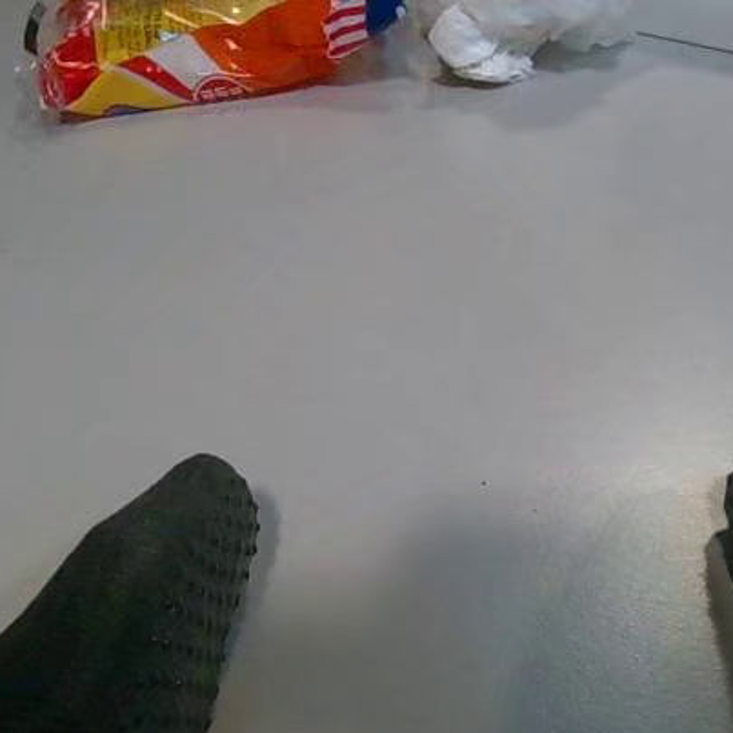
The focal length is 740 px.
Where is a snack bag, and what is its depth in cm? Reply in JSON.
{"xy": [184, 48], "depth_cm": 21.7}
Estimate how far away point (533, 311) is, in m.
0.139
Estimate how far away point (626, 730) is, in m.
0.089
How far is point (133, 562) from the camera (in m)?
0.069
